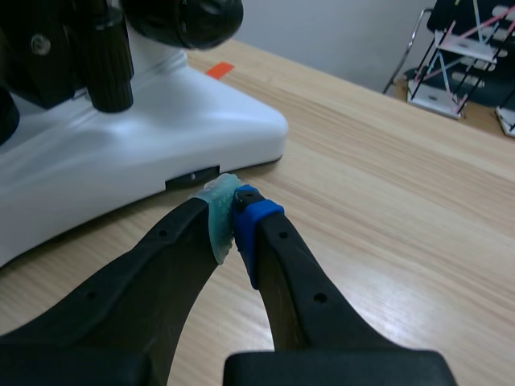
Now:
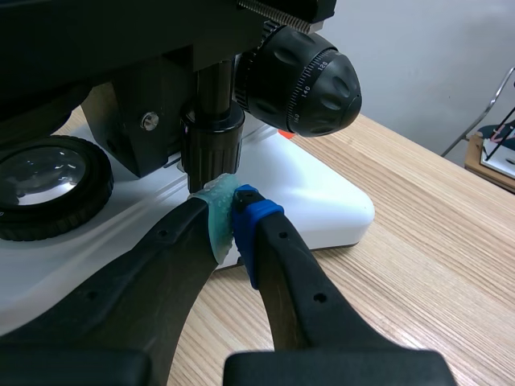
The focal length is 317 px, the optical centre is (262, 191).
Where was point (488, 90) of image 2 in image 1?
[404, 33]
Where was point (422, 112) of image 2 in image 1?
[352, 64]
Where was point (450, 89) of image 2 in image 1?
[373, 39]
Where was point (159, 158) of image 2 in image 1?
[64, 89]
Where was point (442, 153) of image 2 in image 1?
hidden
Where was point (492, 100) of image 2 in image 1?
[410, 43]
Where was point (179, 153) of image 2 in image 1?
[85, 87]
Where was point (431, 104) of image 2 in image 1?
[359, 55]
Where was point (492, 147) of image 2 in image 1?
[415, 86]
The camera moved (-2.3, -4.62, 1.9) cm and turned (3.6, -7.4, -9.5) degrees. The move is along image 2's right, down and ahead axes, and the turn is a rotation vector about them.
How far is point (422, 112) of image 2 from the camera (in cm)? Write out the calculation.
In image 1: (352, 64)
Lens distortion: small
Without the rotation = (352, 64) rotated by (-3.6, 7.4, 9.5) degrees = (415, 101)
Parallax in y = 101 − 112 = -11 px
Pixels from centre = 101 − 191 = -90 px
Depth = (focal length × move down − pixels from centre × move ahead) ÷ parallax = (317 × (-4.62) − (-90) × 1.9) ÷ (-11) = (-1464.54 − (-171)) ÷ (-11) = -1293.54 ÷ (-11) = 117.6 cm
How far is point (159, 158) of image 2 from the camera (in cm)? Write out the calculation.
In image 1: (64, 89)
Lens distortion: small
Without the rotation = (64, 89) rotated by (-3.6, 7.4, 9.5) degrees = (136, 91)
Parallax in y = 91 − 158 = -67 px
Pixels from centre = 91 − 191 = -100 px
Depth = (focal length × move down − pixels from centre × move ahead) ÷ parallax = (317 × (-4.62) − (-100) × 1.9) ÷ (-67) = (-1464.54 − (-190)) ÷ (-67) = -1274.54 ÷ (-67) = 19.0 cm
